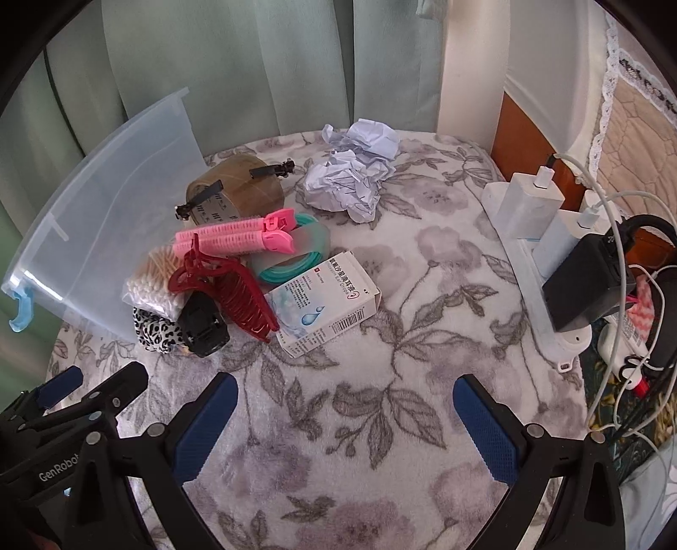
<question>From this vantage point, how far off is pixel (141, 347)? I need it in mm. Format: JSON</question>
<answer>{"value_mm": 199}</answer>
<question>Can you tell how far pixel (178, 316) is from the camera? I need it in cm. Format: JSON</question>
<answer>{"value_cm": 16.3}</answer>
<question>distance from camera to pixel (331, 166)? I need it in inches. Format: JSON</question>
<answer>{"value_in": 8.1}</answer>
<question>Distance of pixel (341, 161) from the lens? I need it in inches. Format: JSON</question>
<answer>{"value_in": 7.9}</answer>
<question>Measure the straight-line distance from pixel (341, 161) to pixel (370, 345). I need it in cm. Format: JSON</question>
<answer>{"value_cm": 15.3}</answer>
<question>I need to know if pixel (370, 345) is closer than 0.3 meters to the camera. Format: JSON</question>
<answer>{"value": true}</answer>
